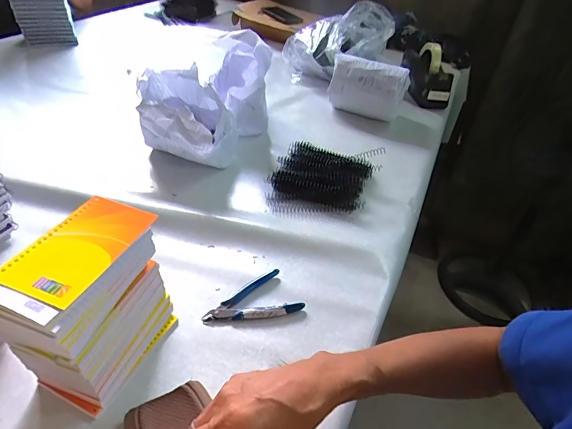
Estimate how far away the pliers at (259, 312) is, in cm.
48.4
